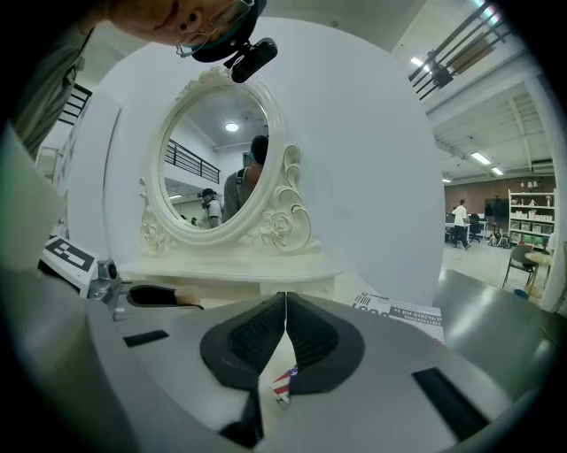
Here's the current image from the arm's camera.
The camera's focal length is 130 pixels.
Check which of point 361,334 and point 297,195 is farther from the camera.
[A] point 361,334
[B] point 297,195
B
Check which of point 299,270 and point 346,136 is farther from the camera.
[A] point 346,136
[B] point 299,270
A
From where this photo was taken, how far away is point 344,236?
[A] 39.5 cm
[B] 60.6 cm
A
